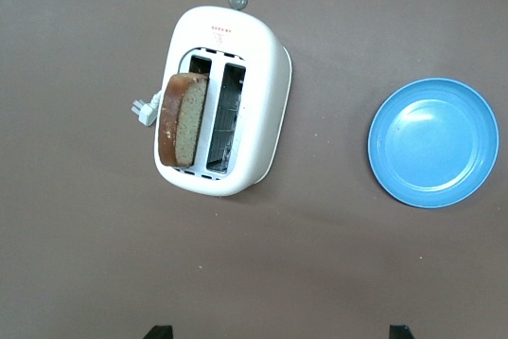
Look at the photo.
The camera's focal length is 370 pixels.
(1) For someone facing the lens head-on, which arm, right or left, could reach the blue plate near (433, 131) without crossing their body?
Solution: Left.
(2) If you swept your gaze across the photo from one side edge to the other, which edge, left or right, should you start from to reach the blue plate near (433, 131) as early as possible?
Solution: Right.
